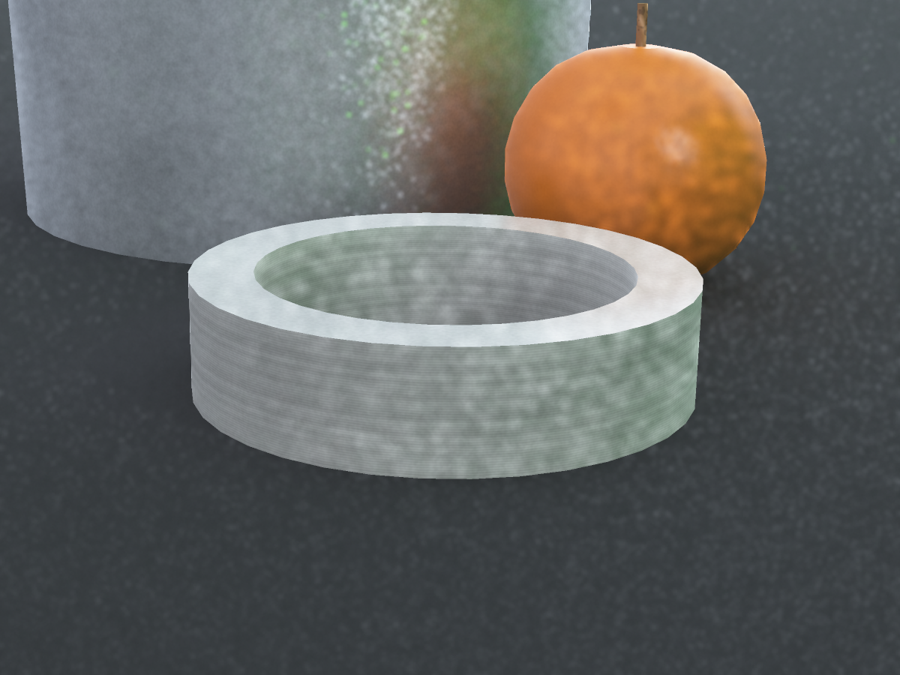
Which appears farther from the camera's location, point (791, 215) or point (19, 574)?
point (791, 215)

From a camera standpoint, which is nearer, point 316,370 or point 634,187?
point 316,370

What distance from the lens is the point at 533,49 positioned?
424mm

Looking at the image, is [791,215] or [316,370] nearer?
[316,370]

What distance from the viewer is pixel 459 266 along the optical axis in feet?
1.176

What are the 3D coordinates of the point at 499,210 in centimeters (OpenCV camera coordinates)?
(1.3, -3.4, 42.9)

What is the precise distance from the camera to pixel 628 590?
0.238m

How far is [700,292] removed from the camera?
0.306 meters

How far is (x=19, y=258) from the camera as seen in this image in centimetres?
41.7

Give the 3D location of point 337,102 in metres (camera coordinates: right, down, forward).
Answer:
(-0.028, -0.058, 0.399)

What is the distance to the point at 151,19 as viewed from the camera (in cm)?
39.6

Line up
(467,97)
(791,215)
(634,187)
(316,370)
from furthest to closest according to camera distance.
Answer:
1. (791,215)
2. (467,97)
3. (634,187)
4. (316,370)

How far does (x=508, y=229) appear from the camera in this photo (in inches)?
13.91

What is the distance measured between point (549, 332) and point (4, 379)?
0.383ft

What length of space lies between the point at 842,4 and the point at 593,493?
912 mm

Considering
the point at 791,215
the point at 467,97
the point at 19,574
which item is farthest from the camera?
the point at 791,215

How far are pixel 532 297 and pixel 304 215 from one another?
3.10 inches

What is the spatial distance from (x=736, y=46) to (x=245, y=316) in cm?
64.1

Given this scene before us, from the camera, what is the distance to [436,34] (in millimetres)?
402

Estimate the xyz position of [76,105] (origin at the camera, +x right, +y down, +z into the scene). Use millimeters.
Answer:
(-97, -60, 417)

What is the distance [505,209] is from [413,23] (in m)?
0.059

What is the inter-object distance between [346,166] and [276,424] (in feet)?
0.435

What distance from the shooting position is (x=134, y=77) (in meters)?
0.404
